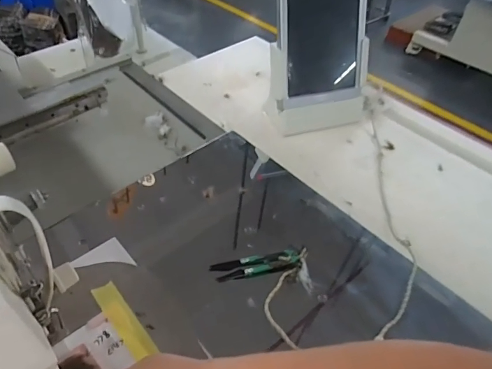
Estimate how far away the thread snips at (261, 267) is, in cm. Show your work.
Edge pixels: (210, 271), (302, 252)
Physical size ≈ 11.1 cm
Size in pixels = √((302 - 210)² + (271 - 252)²) = 94 px
Focal length ≈ 400 px
Depth = focal length × physical size / size in pixels = 400 × 11.1 / 94 = 47.2 cm
